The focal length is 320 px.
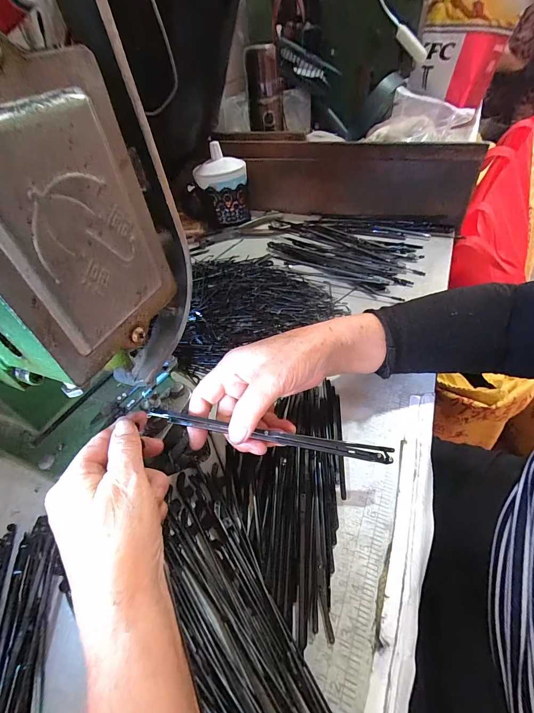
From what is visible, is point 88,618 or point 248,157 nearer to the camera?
point 88,618

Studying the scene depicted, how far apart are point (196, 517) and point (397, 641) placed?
15.6 centimetres

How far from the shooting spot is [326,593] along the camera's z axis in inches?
8.39

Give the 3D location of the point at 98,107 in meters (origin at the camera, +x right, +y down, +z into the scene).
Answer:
(-0.074, -0.109, 0.138)

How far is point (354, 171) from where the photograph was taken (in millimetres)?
532

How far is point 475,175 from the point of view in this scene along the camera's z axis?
1.551 feet

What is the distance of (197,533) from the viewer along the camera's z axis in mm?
246

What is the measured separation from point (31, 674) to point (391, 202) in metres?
0.68

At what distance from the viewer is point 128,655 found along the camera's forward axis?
13.6 centimetres

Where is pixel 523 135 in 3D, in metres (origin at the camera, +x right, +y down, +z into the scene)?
(0.547, -0.470, 0.673)

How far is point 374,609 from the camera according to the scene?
20.6cm

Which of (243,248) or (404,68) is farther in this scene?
(404,68)

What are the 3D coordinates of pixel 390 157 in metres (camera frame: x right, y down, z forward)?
(0.197, -0.315, 0.500)

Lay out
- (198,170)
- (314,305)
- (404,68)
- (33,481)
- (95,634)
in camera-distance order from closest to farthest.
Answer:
(95,634), (33,481), (314,305), (198,170), (404,68)

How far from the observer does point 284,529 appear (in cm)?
24.0

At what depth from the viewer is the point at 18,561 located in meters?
0.24

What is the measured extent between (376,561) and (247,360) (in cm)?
17.1

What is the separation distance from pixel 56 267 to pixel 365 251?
1.438 ft

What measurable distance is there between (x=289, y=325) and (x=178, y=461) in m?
0.20

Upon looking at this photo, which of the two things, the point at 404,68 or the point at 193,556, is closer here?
the point at 193,556

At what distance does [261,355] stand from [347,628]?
0.614 ft

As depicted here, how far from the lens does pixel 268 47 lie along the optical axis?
54.9cm

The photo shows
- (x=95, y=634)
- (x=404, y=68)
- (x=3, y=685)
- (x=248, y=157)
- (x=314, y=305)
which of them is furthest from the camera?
(x=404, y=68)
